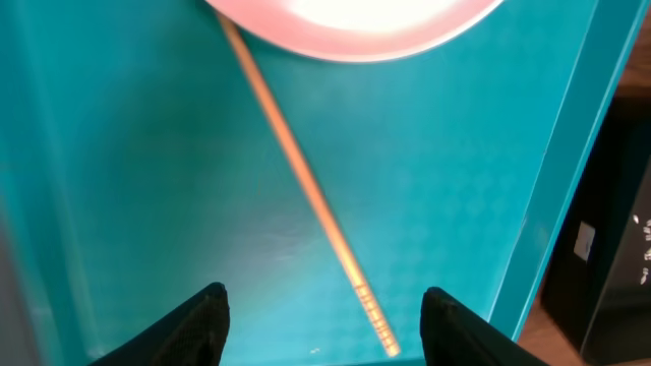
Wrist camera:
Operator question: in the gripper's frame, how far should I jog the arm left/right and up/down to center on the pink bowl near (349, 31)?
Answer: Right: 1.1 centimetres and up: 6.9 centimetres
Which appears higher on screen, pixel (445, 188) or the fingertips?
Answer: Pixel (445, 188)
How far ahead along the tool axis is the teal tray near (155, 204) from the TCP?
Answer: ~8.1 centimetres
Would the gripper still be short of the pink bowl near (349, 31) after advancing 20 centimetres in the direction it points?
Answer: No
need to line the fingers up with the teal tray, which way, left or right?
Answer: Left
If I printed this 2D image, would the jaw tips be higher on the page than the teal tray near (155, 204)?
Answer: No
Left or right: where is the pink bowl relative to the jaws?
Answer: Right
